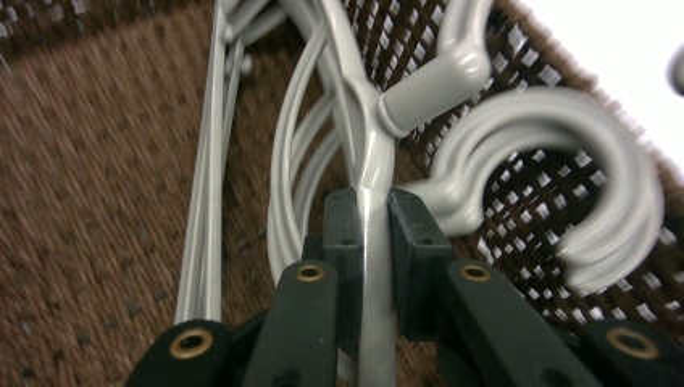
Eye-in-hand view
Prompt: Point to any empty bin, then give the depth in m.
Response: not in frame

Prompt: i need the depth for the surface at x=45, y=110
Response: 0.195 metres

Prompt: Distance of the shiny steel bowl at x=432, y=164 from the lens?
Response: no shiny steel bowl in this image

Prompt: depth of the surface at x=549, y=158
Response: 0.149 metres

